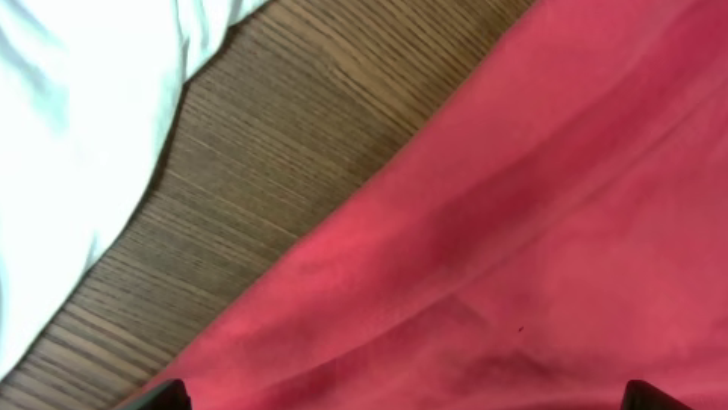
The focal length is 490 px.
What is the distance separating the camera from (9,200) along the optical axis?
0.172 m

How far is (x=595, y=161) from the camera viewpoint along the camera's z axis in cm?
19.8

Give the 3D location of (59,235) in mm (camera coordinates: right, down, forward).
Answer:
(-104, 11, 177)

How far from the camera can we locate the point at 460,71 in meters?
0.187

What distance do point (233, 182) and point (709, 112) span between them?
199mm

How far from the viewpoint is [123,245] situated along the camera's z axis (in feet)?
0.607

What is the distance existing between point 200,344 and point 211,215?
2.03 inches

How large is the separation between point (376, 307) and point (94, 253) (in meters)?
0.104

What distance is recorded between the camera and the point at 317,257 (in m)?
0.194

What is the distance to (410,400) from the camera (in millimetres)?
210

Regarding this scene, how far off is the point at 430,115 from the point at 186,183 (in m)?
0.093

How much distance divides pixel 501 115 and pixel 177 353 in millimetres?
157

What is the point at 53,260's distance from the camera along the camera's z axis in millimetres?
179

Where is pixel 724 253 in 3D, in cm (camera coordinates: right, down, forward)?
(17.0, 2.3, 21.5)

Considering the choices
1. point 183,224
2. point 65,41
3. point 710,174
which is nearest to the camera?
point 65,41

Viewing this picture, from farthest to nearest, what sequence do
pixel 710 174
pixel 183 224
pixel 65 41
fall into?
pixel 710 174, pixel 183 224, pixel 65 41

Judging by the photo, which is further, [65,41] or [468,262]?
[468,262]

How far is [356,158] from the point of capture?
18.9 cm

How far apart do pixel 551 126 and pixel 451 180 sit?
4.6 centimetres

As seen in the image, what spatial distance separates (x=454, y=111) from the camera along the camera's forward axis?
0.189 m

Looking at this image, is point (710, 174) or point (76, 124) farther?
point (710, 174)

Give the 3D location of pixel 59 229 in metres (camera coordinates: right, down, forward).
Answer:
(-0.103, 0.009, 0.176)

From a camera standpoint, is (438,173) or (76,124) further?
(438,173)
